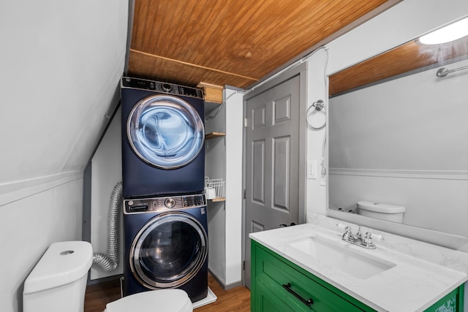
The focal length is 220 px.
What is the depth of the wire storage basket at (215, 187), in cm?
246.9
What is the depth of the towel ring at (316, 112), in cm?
165.7
